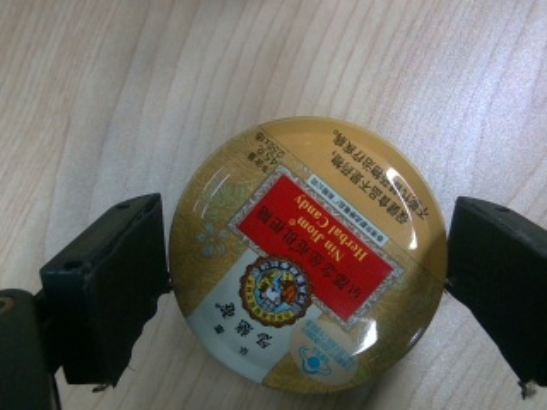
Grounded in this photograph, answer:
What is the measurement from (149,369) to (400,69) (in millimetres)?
125

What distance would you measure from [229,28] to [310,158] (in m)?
0.062

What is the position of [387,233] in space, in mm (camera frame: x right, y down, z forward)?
(25, 6, 81)

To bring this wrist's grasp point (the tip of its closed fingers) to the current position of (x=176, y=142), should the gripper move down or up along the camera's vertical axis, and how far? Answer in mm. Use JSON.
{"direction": "up", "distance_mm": 28}

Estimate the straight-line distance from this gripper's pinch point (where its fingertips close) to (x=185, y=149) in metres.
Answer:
0.045

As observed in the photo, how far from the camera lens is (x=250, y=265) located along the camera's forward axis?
83mm

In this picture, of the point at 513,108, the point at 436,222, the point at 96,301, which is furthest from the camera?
the point at 513,108

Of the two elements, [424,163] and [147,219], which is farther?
[424,163]

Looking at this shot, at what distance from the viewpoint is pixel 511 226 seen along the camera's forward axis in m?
0.074

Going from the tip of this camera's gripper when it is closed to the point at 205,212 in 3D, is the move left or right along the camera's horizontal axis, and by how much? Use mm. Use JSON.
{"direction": "left", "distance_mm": 24}

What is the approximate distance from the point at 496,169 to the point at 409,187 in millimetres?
49

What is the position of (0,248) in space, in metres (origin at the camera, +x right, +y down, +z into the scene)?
(-0.093, 0.015, 0.125)

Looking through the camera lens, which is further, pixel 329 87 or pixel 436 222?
pixel 329 87

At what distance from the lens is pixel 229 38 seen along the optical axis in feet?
0.385

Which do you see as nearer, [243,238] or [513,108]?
[243,238]

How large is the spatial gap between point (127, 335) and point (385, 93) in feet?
0.317

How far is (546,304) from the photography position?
0.065 m

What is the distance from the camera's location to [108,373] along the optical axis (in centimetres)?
6.6

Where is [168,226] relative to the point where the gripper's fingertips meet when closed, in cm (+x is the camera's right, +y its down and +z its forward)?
(-4.3, -0.1, 0.6)

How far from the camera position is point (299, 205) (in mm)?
81

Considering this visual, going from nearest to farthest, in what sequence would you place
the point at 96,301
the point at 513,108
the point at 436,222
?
the point at 96,301, the point at 436,222, the point at 513,108

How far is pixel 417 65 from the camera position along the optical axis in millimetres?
113

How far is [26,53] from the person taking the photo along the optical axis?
0.122 m

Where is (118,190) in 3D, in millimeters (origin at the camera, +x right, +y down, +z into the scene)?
(-51, -5, 121)

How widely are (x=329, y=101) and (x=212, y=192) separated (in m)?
0.053

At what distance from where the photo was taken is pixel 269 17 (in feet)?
0.381

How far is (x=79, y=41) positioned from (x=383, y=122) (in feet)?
0.334
